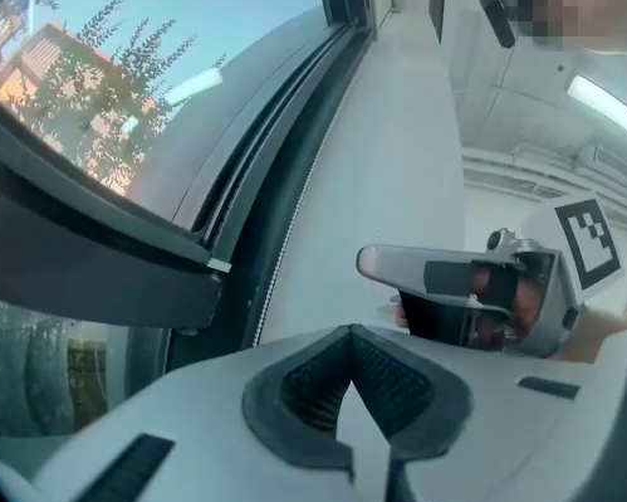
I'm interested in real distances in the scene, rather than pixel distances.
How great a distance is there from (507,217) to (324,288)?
216.1 cm

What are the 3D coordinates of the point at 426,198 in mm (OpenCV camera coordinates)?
(144, -68, 211)

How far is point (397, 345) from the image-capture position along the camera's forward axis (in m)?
0.078

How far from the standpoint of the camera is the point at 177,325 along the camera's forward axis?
0.593 feet

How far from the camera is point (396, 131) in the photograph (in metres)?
0.255

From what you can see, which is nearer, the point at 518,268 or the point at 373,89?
the point at 518,268

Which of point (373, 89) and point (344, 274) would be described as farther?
point (373, 89)

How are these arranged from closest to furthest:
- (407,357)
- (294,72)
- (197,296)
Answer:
(407,357)
(197,296)
(294,72)

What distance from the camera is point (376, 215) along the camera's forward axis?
0.230 m

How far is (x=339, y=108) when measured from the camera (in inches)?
12.49

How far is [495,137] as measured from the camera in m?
1.114

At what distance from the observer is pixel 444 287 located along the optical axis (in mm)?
93

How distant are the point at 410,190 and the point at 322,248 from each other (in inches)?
5.53

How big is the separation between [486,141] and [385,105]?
195.0 centimetres

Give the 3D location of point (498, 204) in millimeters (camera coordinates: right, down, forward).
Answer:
(1827, -444, 1327)

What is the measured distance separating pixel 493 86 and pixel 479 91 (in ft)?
0.403

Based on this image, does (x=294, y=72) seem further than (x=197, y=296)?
Yes

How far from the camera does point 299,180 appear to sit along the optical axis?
0.260m

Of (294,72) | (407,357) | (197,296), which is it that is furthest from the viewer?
(294,72)

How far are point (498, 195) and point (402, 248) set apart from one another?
2.255m

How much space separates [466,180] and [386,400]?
2174 millimetres

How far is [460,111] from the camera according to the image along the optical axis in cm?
108.9

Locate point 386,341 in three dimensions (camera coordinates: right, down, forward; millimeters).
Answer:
(34, 44, 83)
